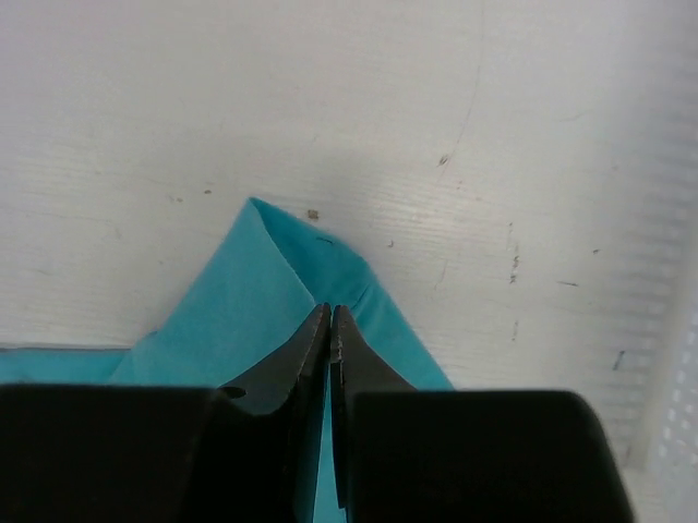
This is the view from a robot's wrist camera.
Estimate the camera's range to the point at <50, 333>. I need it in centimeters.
The camera is 22.8 centimeters from the point at <50, 333>.
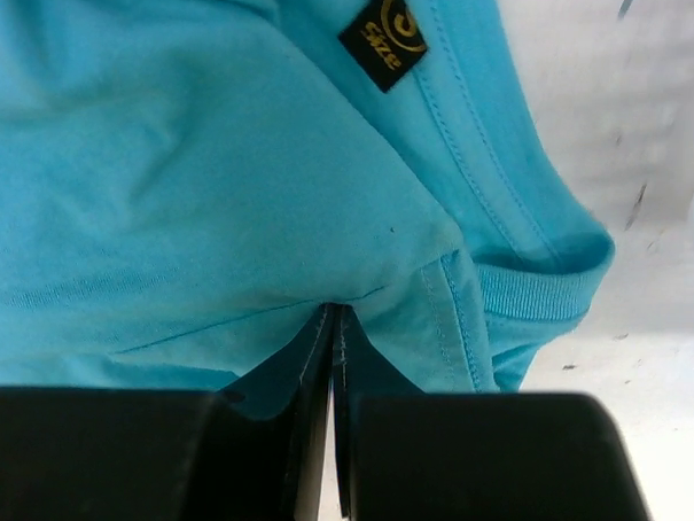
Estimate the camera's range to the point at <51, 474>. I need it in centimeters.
The camera is 3.1 centimeters from the point at <51, 474>.
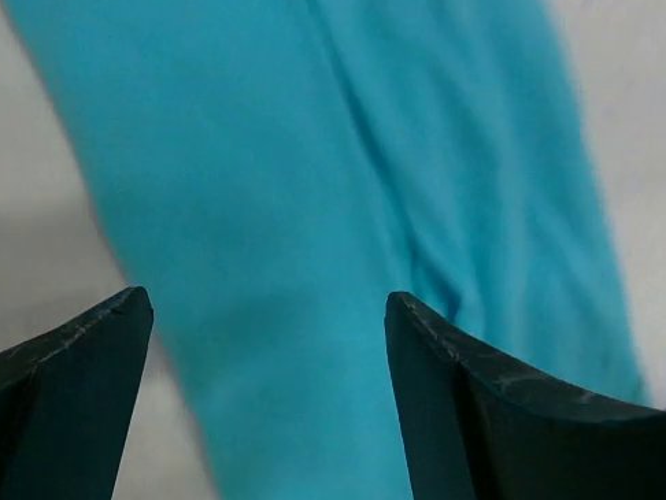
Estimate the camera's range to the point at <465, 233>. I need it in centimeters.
The camera is 22.6 centimeters from the point at <465, 233>.
